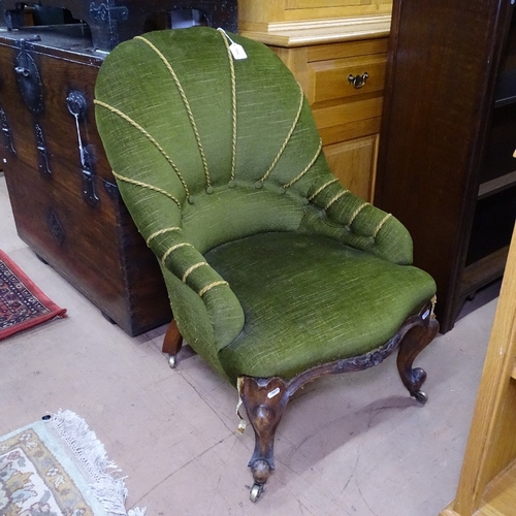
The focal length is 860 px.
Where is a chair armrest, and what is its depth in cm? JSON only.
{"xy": [184, 267], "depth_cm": 201.0}
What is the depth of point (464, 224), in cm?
250.8
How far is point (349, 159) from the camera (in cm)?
272.1
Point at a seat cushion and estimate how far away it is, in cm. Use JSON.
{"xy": [311, 300], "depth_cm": 203.6}
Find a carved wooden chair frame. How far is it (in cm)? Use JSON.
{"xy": [279, 390], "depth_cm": 195.5}
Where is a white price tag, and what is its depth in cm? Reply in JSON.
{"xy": [234, 47], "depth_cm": 225.0}
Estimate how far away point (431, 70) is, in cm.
243.8
